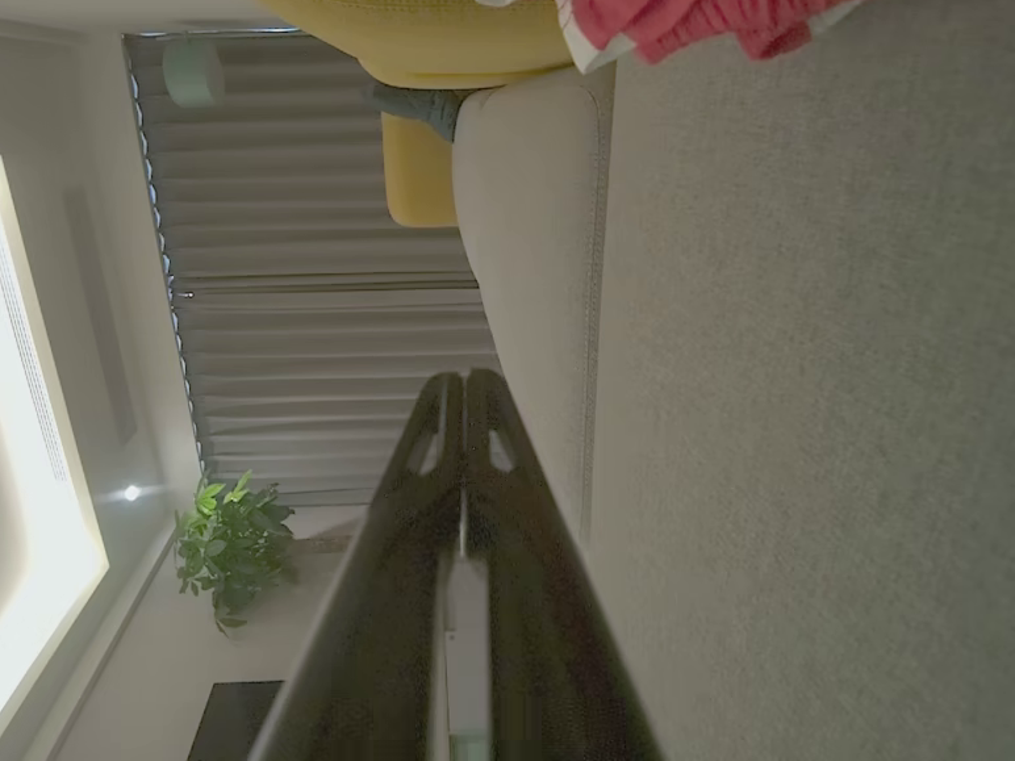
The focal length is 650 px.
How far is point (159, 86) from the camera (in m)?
3.599
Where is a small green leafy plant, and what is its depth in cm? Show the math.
Position in the image: (234, 544)
Opposite edges: (180, 591), (277, 502)
Size in pixels = sqrt((277 - 180)^2 + (591 - 502)^2) = 132 px
Real size: about 76.6 cm
Distance = focal length * real size / size in pixels = 650 * 76.6 / 132 = 377.2 cm
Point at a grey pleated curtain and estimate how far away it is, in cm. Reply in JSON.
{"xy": [299, 274], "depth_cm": 399.5}
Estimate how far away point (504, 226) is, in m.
1.057
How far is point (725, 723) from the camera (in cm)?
25.4
